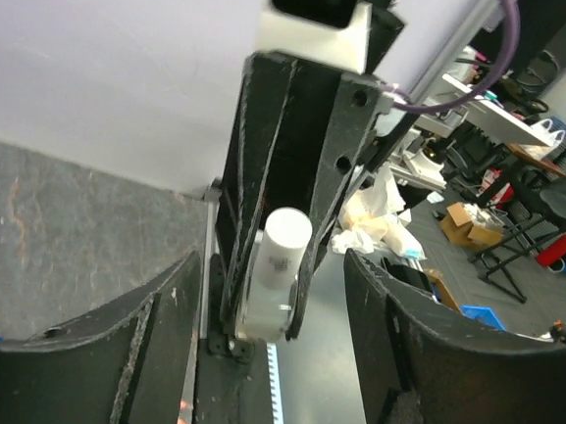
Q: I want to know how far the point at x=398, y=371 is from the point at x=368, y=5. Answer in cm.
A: It's about 17.4 cm.
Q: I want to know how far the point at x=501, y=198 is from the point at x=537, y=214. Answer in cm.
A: It's about 62.4 cm.
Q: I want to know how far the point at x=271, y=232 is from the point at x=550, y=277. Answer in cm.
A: It's about 439.0 cm.
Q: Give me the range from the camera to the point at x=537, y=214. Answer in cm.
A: 337.2 cm or so.
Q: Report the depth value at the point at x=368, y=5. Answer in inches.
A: Close to 7.4 in.
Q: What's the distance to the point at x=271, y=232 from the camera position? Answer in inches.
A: I'd say 4.9 in.
